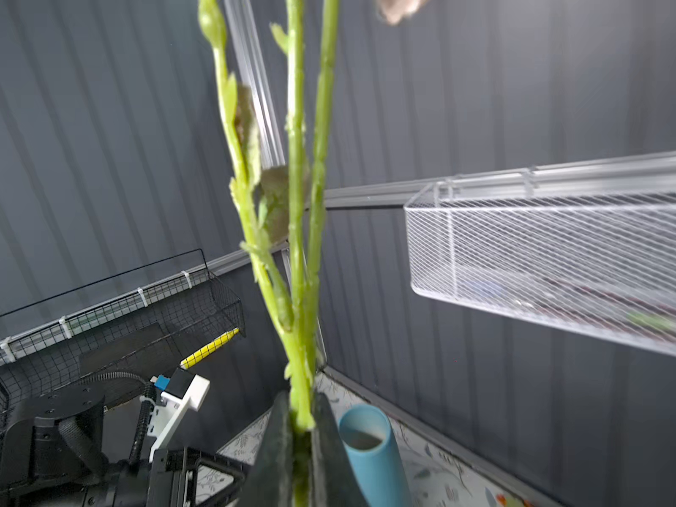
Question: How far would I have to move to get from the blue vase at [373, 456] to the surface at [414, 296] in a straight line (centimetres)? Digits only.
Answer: 28.0

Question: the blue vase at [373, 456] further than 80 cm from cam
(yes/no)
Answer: no

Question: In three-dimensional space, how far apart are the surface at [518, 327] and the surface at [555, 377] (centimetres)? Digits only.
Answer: 7.3

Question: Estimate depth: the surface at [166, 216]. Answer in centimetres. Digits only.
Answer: 55.1

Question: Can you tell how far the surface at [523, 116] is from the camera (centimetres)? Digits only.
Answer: 35.5

